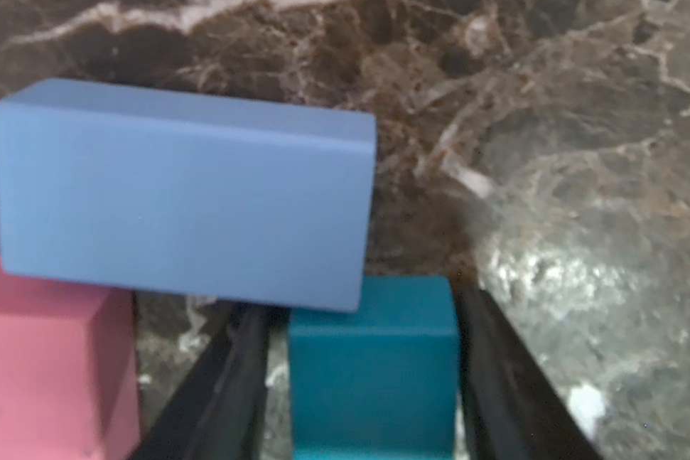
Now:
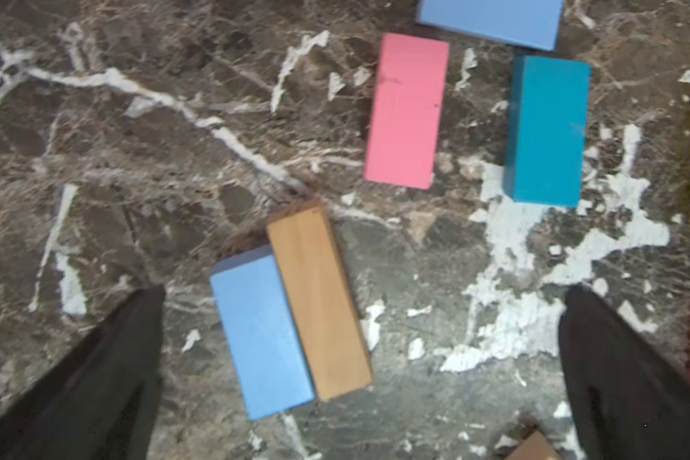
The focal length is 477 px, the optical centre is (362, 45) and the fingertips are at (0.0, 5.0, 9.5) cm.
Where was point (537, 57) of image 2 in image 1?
[325, 330]
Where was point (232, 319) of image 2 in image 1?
out of view
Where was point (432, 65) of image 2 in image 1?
[55, 377]
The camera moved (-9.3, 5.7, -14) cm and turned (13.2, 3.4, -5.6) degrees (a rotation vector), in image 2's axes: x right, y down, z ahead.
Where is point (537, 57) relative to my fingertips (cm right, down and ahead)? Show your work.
Same point in image 1: (325, 330)
Lens distortion: small
Without the rotation = (325, 330) rotated by (-13.2, -3.4, 5.6) degrees = (247, 502)
Shift in y = 502 − 57 = 445 px
Pixels from centre = 502 − 45 = 457 px
Depth = (focal length × move down − pixels from centre × move ahead) ÷ shift = (477 × 5.7 − 457 × (-14)) ÷ 445 = (2718.9 − (-6398)) ÷ 445 = 9116.9 ÷ 445 = 20.5 cm
Right of the camera = (x − centre x) × depth ÷ focal length = (537 − 362) × 20.5 ÷ 477 = 7.5 cm
Down from the camera = (y − centre y) × depth ÷ focal length = (57 − 45) × 20.5 ÷ 477 = 0.5 cm
Offset = (right, down, depth) − fingertips = (7.5, 0.5, 20.5) − (0.0, 5.0, 9.5) = (7.5, -4.5, 11.0) cm
Would the fingertips close on that exact spot? no
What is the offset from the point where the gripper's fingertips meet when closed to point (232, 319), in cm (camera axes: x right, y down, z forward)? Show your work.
Same point in image 1: out of view, so can't triangulate
Estimated depth ≈ 20.2 cm
Right of the camera ≈ -5.5 cm
Down from the camera ≈ 10.9 cm
Offset = (right, down, depth) − fingertips = (-5.5, 10.9, 20.2) − (0.0, 5.0, 9.5) = (-5.5, 5.9, 10.7) cm
Would the fingertips close on that exact spot? no
